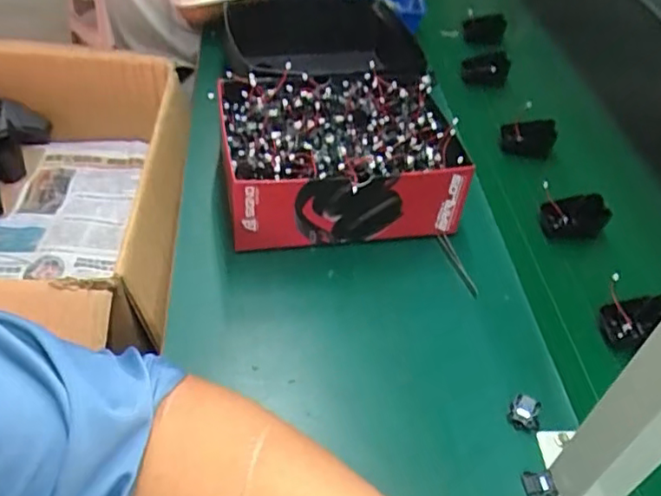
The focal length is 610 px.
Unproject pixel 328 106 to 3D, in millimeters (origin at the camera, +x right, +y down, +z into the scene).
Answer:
(-2, -147, 635)

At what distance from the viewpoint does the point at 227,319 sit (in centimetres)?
58.0

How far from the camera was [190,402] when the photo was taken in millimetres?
327

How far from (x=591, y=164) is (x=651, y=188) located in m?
0.079

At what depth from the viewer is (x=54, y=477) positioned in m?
0.271

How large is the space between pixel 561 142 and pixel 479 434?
39.6 centimetres

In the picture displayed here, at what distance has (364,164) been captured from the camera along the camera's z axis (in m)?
0.571

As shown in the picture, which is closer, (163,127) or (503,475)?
(503,475)

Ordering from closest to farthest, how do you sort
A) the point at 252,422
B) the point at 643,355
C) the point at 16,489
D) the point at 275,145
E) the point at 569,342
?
1. the point at 16,489
2. the point at 252,422
3. the point at 643,355
4. the point at 275,145
5. the point at 569,342

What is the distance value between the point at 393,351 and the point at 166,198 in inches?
10.52

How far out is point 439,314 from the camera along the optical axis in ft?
1.931

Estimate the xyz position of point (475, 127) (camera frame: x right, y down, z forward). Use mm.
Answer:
(192, -159, 809)

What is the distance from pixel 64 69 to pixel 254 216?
1.107ft

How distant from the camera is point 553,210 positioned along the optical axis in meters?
0.673

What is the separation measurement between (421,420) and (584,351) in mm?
276

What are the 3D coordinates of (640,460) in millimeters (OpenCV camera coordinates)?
(201, 138, 397)

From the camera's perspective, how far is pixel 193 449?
30.4cm

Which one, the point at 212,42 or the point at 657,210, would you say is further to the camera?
the point at 212,42

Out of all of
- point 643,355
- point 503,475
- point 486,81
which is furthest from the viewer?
point 486,81

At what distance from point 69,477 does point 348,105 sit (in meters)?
0.472

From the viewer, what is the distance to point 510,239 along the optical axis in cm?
69.3

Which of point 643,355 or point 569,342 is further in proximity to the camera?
point 569,342

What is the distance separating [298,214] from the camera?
58.7cm
